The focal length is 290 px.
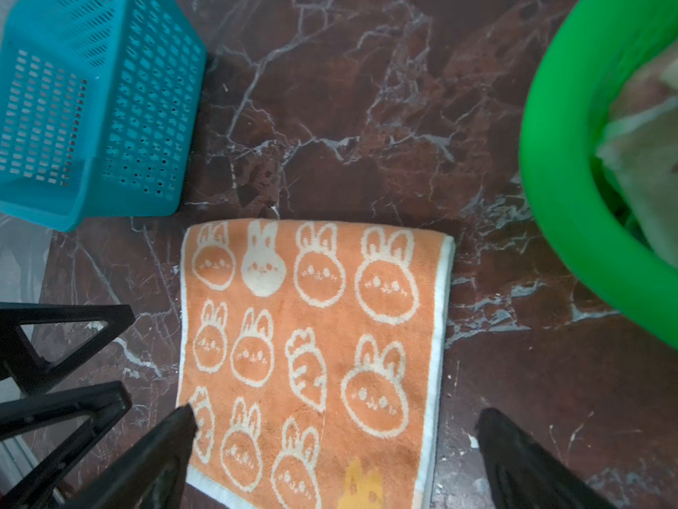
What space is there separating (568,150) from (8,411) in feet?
0.727

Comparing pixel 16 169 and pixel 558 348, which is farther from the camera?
pixel 16 169

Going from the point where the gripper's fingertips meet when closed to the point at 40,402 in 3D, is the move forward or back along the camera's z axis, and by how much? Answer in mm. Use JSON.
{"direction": "forward", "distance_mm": 20}

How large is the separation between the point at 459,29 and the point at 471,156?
3.55 inches

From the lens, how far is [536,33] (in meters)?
0.188

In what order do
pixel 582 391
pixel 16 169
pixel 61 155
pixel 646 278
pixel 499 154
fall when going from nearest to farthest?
1. pixel 646 278
2. pixel 582 391
3. pixel 499 154
4. pixel 16 169
5. pixel 61 155

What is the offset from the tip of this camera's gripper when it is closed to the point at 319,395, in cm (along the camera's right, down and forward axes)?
(-1.2, 5.3, 13.0)

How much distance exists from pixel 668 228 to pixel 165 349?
0.410 metres

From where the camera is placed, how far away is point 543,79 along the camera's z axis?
99 mm

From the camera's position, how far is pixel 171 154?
31.2 cm

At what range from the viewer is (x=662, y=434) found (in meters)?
0.145

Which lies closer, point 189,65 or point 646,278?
point 646,278

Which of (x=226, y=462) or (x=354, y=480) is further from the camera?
(x=226, y=462)

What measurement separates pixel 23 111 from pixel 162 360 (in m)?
0.415

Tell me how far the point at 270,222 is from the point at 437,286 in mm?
150

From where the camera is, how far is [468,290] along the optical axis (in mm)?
192

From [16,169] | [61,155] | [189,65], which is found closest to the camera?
[189,65]

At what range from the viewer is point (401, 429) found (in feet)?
0.632

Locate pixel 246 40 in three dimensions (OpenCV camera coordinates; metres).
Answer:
(-0.103, -0.220, 0.314)

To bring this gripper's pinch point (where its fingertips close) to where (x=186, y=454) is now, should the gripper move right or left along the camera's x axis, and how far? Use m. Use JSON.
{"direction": "left", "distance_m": 0.044}

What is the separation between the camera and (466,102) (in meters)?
0.203

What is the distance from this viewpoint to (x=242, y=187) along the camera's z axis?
29.5 centimetres

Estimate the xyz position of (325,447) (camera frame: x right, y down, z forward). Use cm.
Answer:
(-1.1, 13.6, 21.6)

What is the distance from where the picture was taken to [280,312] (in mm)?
249

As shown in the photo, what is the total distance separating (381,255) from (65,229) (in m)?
0.265

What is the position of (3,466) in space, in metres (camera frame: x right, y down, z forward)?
(-0.606, 0.358, 0.496)

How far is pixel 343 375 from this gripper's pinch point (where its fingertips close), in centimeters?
12.7
